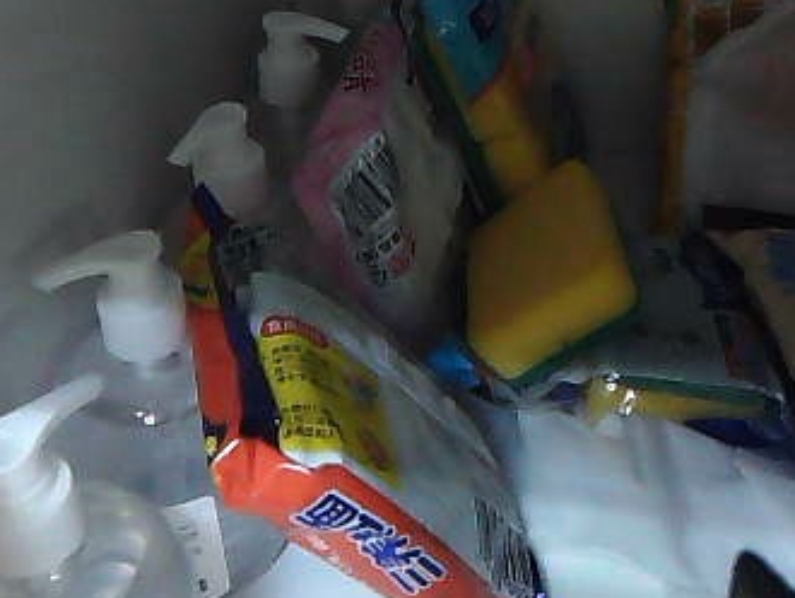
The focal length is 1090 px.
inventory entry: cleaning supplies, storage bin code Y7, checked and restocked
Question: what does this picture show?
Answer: it's a dim view of a cluttered storage space with clear pump bottles, plastic packages with printed labels, and some cleaning supplies.

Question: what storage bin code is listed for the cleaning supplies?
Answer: bin code Y7

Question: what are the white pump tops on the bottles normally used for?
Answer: they're pressed down to dispense liquid from the bottle.

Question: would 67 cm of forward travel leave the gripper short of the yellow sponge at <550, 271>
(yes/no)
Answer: no

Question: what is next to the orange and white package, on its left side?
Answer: clear bottles with white pump tops are to the left of it.

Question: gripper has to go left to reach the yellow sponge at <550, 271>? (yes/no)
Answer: no

